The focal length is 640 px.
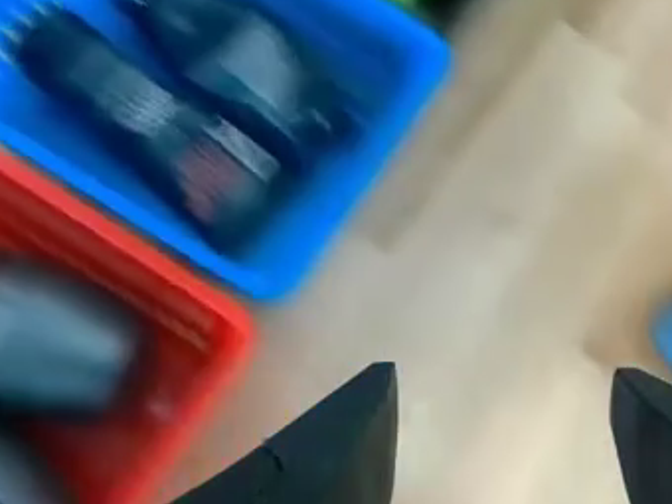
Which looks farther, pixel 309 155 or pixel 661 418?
pixel 309 155

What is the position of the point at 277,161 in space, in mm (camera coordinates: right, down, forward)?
(-21, -35, 257)

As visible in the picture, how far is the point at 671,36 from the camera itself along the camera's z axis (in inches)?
12.48

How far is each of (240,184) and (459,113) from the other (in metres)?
0.10

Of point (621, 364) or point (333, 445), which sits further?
point (621, 364)

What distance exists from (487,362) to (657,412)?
17.4 centimetres

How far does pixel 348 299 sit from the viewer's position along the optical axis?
25.5 cm

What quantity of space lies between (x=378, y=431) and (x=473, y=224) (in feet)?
0.64

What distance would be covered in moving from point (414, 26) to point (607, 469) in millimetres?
188

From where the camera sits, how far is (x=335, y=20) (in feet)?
0.80

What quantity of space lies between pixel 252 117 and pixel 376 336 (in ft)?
0.31

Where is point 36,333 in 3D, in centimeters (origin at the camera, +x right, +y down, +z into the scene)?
(-8.3, 2.3, 19.7)

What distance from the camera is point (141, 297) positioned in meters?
0.21

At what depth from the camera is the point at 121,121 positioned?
0.25m

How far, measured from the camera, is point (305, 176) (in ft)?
0.85

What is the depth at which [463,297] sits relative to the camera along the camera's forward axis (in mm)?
260

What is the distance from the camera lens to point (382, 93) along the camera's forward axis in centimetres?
25.5

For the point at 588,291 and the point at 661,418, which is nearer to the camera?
the point at 661,418

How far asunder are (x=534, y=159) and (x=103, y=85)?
176 mm

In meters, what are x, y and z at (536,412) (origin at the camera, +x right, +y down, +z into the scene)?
(0.081, 0.065, 0.247)

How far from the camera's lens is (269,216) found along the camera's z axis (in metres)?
0.26
